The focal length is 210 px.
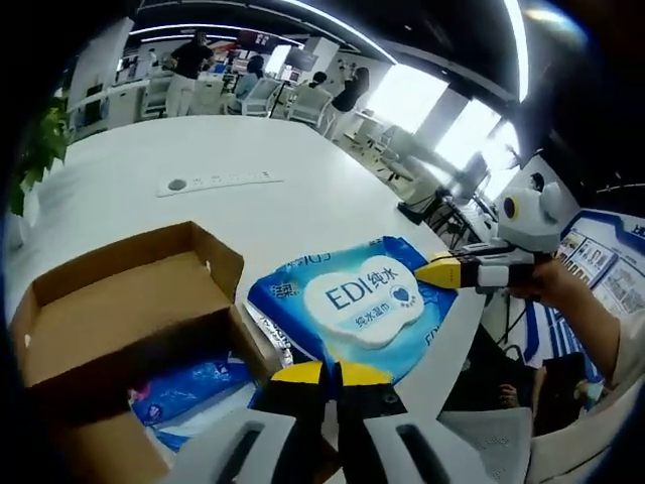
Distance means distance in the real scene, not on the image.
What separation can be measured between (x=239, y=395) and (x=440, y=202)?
91.9 cm

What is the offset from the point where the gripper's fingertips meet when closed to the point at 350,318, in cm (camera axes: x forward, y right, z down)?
(1.5, 1.5, -1.3)

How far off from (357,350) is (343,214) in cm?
39.4

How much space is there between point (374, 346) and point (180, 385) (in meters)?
0.169

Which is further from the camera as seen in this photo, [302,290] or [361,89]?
[361,89]

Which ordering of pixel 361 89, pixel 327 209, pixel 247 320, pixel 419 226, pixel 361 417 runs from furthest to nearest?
pixel 361 89 → pixel 419 226 → pixel 327 209 → pixel 247 320 → pixel 361 417

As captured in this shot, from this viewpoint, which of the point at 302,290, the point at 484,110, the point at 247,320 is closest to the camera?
the point at 302,290

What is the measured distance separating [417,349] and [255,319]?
0.186 metres

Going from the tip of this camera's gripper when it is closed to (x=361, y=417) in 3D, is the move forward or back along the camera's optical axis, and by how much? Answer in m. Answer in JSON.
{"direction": "back", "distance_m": 0.070}

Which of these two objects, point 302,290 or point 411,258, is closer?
point 302,290

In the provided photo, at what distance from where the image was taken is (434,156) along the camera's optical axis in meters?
3.312

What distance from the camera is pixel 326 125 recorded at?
8.477 feet

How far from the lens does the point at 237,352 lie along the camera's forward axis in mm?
166

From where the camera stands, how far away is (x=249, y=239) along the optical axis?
31.9 cm

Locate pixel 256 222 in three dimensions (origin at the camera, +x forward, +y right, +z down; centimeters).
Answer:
(35.0, -13.2, -7.1)

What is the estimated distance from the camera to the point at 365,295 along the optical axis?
0.157 m

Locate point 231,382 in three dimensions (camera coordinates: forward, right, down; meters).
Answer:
(0.149, -0.088, 0.105)

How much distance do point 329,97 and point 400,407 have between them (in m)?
2.989

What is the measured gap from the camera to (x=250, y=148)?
52.7cm

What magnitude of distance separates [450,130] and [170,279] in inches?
184.00

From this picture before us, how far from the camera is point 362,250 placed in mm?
195

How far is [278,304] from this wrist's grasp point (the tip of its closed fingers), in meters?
0.041

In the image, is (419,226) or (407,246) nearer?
(407,246)

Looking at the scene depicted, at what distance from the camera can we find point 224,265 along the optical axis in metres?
0.171

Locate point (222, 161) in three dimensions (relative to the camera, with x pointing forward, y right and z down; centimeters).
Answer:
(43.0, -27.1, -24.9)

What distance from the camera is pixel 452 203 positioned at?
70.0cm

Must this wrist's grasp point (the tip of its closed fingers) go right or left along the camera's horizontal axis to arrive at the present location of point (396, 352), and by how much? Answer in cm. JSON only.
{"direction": "right", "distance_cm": 4.7}
